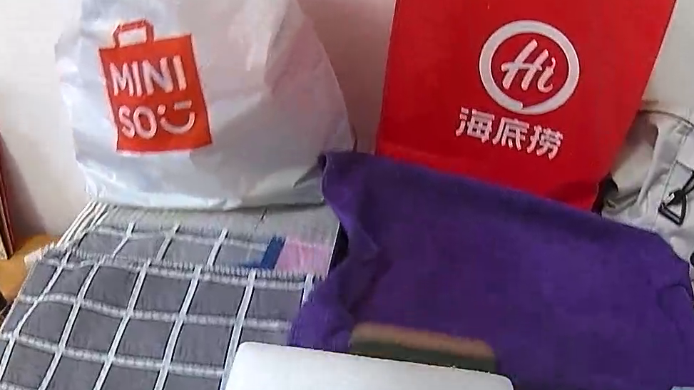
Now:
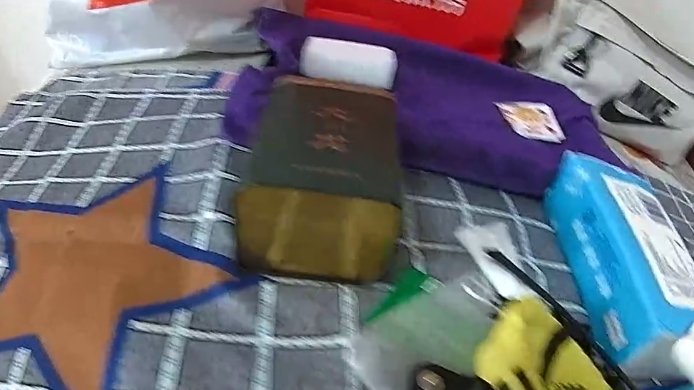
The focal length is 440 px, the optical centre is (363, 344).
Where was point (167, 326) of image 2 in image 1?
out of view
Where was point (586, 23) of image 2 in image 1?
[687, 159]
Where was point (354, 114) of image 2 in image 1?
out of view
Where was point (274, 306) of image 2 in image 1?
out of view
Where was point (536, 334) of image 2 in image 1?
out of view
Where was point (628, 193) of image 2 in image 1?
out of view
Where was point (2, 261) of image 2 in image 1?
out of view
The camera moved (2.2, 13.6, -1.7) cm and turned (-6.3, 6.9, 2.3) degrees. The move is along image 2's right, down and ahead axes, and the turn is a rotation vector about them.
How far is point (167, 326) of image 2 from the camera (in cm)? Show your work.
Match in image 1: out of view, so can't triangulate
Estimated depth ≈ 20.0 cm
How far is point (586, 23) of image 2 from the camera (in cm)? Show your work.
Match in image 1: (687, 159)
Lens distortion: too large to triangulate
Estimated depth ≈ 36.0 cm
